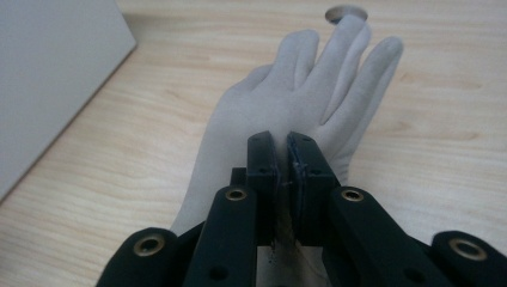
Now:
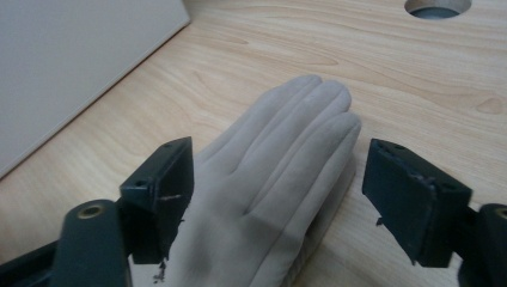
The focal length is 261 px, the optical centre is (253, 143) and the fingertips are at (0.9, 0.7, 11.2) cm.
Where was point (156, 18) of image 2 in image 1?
[107, 44]
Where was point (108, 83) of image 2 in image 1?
[68, 117]
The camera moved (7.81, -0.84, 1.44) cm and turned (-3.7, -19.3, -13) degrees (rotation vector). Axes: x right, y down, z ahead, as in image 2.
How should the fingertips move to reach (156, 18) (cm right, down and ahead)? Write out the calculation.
Same point in image 1: (107, 44)
Lens distortion: small
With the camera's turn undone = (107, 44) rotated by (3.7, 19.3, 13) degrees = (229, 17)
Disparity in x = 229 - 156 = 73 px
Pixels from centre = 229 - 253 = -24 px
Depth = (focal length · move right - pixels from centre · move ahead) / disparity = (261 · 7.81 - (-24) · 1.44) / 73 = (2038.41 - (-34.56)) / 73 = 2072.97 / 73 = 28.4 cm
Right of the camera ≈ -10.7 cm
Down from the camera ≈ -13.7 cm
From the fingertips = (right, down, depth) - fingertips = (-10.7, -13.7, 28.4) - (0.9, 0.7, 11.2) = (-11.6, -14.4, 17.2) cm
Between the fingers? no
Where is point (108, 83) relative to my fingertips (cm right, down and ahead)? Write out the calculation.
Same point in image 1: (68, 117)
Lens distortion: small
With the camera's turn undone = (68, 117) rotated by (3.7, 19.3, 13) degrees = (186, 79)
Disparity in x = 186 - 108 = 78 px
Pixels from centre = 186 - 253 = -67 px
Depth = (focal length · move right - pixels from centre · move ahead) / disparity = (261 · 7.81 - (-67) · 1.44) / 78 = (2038.41 - (-96.48)) / 78 = 2134.89 / 78 = 27.4 cm
Right of the camera ≈ -15.4 cm
Down from the camera ≈ -6.4 cm
From the fingertips = (right, down, depth) - fingertips = (-15.4, -6.4, 27.4) - (0.9, 0.7, 11.2) = (-16.3, -7.1, 16.2) cm
Between the fingers? no
